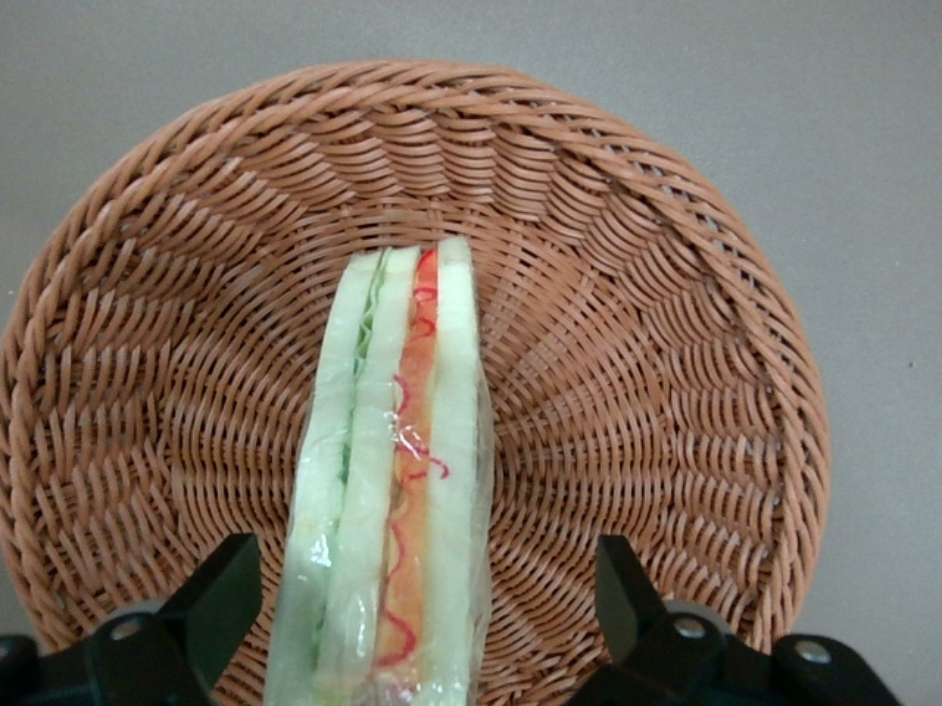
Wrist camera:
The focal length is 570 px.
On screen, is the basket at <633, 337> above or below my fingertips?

Above

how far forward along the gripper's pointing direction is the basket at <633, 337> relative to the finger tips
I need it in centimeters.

7.9 cm

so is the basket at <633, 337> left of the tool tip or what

No

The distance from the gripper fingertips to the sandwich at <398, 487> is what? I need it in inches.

0.9 in

